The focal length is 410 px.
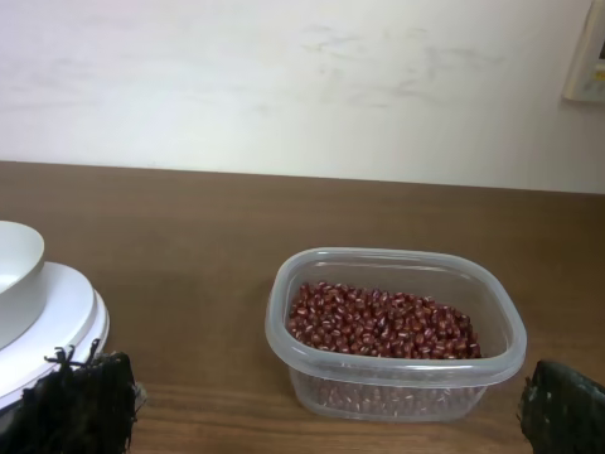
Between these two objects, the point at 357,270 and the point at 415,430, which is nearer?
the point at 415,430

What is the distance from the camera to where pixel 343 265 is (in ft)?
1.03

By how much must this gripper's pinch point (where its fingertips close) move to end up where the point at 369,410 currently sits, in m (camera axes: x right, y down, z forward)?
(0.036, 0.083, 0.165)

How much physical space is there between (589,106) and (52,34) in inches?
28.90

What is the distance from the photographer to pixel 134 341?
0.33 m

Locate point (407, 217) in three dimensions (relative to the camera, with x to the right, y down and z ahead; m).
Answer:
(0.137, -0.012, 0.524)

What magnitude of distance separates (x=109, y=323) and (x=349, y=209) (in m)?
0.31

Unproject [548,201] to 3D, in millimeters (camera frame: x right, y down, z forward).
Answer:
(367, -39, 579)

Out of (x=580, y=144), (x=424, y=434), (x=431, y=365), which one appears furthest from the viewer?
(x=580, y=144)

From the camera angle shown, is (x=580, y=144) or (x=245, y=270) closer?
(x=245, y=270)

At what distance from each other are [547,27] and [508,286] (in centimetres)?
35.3

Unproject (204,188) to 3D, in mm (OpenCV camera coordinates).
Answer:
(-133, -53, 578)

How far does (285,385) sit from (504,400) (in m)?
0.16

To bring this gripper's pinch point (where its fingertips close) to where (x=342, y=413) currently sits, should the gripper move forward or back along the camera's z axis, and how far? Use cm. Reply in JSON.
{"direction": "forward", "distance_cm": 17.2}

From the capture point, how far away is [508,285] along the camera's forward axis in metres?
0.40

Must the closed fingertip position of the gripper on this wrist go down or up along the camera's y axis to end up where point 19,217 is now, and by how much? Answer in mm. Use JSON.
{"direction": "up", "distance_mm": 46}

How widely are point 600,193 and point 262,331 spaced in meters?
0.59

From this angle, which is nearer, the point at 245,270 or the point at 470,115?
the point at 245,270

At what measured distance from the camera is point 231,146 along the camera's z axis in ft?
2.01

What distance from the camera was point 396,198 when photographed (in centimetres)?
56.8

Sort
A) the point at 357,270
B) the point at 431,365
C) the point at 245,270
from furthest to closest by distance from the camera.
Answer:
the point at 245,270 → the point at 357,270 → the point at 431,365

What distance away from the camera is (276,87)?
566 mm

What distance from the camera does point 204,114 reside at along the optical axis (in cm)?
59.1

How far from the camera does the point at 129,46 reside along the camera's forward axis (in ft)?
1.82

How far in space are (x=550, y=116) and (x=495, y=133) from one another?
0.255 feet

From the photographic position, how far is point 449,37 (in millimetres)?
518

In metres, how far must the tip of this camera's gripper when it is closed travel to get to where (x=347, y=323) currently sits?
0.19
